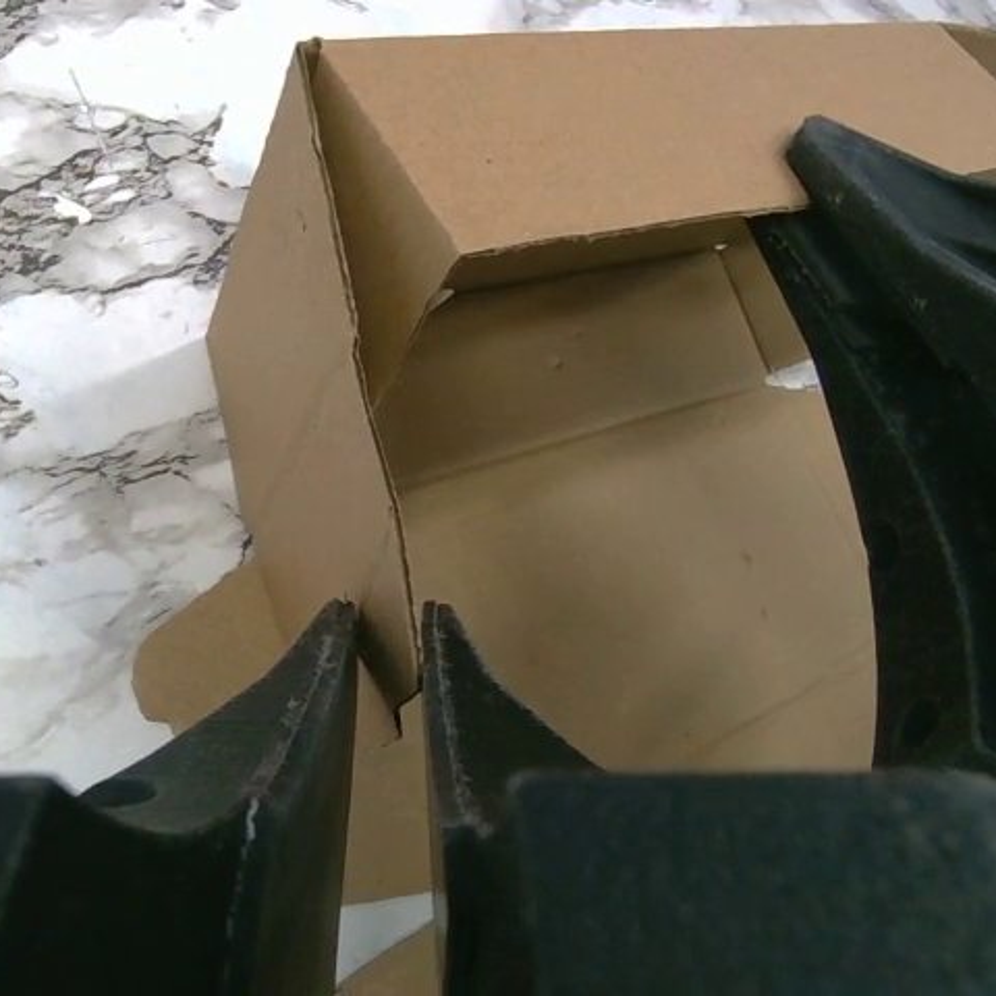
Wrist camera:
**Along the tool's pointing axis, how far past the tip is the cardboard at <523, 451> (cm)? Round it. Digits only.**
9

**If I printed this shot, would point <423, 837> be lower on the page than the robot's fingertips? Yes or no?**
yes

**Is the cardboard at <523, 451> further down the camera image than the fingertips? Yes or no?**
no

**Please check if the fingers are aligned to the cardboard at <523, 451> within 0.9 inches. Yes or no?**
no

